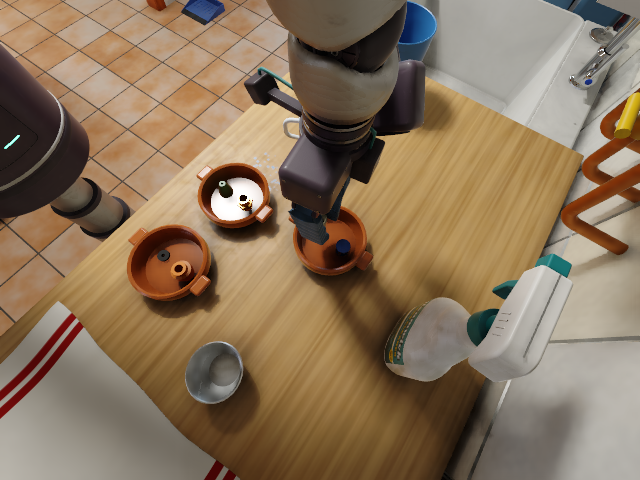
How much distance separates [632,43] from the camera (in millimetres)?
749

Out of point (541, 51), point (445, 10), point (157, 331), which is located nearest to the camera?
point (157, 331)

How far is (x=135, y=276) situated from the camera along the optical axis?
1.441 feet

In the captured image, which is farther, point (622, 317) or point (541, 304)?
point (622, 317)

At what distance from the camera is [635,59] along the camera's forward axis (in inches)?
26.26

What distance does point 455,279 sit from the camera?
47.7cm

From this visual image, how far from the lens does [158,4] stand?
81.34 inches

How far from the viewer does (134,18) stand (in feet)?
6.78

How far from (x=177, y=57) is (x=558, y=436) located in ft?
8.17

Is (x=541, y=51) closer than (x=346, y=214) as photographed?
No

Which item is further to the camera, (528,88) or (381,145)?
(528,88)

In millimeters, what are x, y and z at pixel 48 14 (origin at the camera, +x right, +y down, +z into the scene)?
(-1948, -1618, 2054)

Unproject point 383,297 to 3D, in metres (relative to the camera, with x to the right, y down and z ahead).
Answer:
(0.103, 0.093, 0.463)

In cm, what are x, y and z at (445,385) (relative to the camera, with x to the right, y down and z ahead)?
(18.3, 21.2, 41.8)

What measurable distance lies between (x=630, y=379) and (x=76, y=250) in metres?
1.89

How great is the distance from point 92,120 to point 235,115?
0.85 metres

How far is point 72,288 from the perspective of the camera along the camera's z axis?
0.45 metres

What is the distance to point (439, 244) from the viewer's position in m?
0.50

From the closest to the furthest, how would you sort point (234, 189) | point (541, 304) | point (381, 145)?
point (541, 304)
point (381, 145)
point (234, 189)

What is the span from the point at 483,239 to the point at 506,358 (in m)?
0.37

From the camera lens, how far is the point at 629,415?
9.17 inches

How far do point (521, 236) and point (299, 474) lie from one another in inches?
20.27

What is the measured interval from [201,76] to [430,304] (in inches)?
83.42
